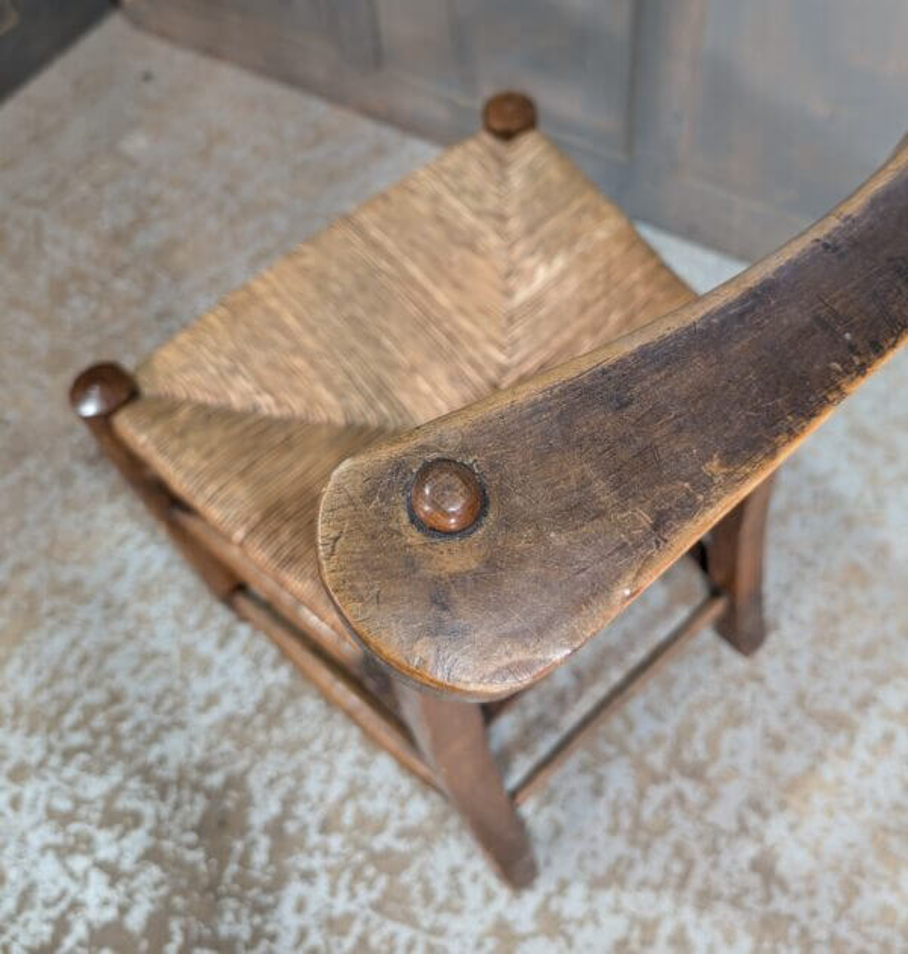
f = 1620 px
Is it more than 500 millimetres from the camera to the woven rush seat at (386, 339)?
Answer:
yes
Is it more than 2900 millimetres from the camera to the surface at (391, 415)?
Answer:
no
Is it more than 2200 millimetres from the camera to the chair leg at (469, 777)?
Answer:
no
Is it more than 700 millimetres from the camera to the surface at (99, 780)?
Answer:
yes
